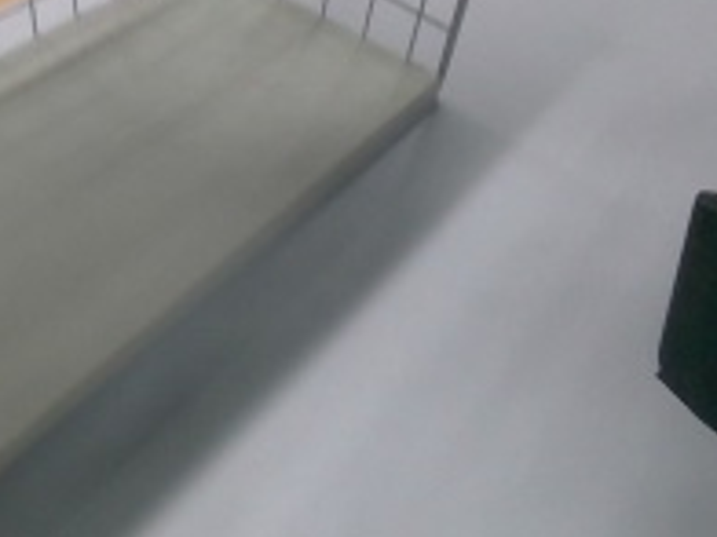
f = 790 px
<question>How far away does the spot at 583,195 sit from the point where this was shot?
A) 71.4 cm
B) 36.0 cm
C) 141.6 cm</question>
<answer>B</answer>
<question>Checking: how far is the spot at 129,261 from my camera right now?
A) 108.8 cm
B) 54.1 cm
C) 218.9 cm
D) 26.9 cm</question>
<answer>D</answer>
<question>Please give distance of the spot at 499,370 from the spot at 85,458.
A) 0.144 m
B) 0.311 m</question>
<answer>A</answer>
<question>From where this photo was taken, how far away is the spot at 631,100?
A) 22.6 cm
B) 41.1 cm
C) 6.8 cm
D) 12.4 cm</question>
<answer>B</answer>
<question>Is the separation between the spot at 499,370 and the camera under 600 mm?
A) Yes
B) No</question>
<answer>A</answer>
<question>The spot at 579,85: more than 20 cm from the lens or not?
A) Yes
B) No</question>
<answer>A</answer>
